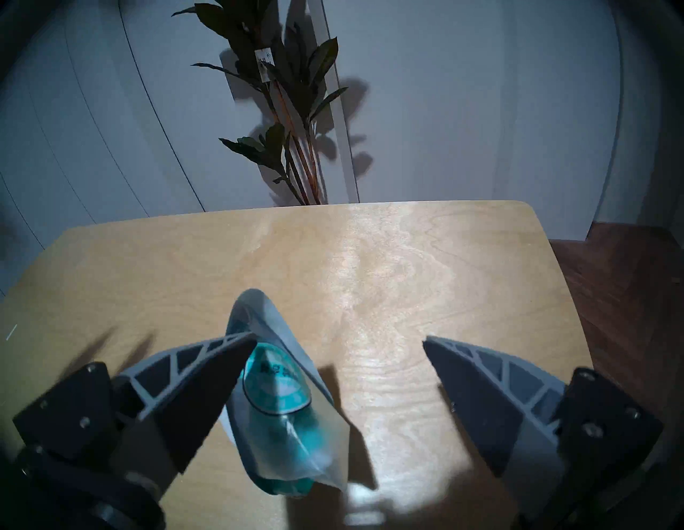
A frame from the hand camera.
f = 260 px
**Question:** Quick one: the wooden table at 406,267 nearer the lens than point 334,31? (yes/no)
**Answer:** yes

**Question:** Estimate how far from the lens point 560,186 is. Give it in metres.
**Answer:** 1.072 meters

**Question:** Who's closer to the camera, point 104,155 or point 420,461?
**Answer:** point 420,461

